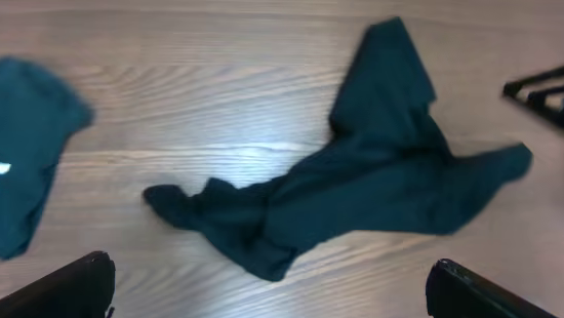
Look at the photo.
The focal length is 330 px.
- Tell me if the spot at pixel column 245, row 50 is nearer to the camera than 100 cm. Return JSON.
- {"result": true}
- which is nearer, the spot at pixel column 440, row 222 or the spot at pixel column 31, row 65
Return JSON.
- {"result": "spot at pixel column 31, row 65"}
- Work out how far the spot at pixel column 440, row 192 is from the camera's viewpoint. Give it in cm. No need to be exact. Return JSON.
- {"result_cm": 53}
- Which one's nearer, the spot at pixel column 505, row 138 or the spot at pixel column 273, row 76? Return JSON.
- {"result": "spot at pixel column 273, row 76"}
- How far back from the lens is the spot at pixel column 352, row 51 in cm? No need to be exact. Return JSON.
- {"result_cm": 56}
